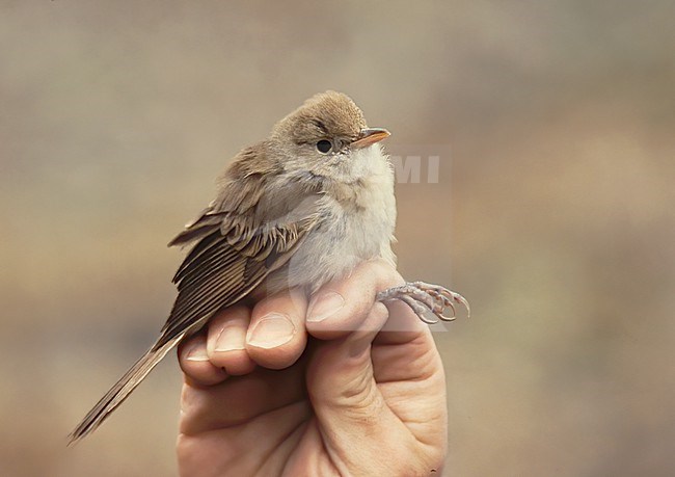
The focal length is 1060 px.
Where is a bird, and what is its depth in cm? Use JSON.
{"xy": [284, 231], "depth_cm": 30.6}
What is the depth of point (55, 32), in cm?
30.7
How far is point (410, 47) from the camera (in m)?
0.30
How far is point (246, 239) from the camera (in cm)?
31.2
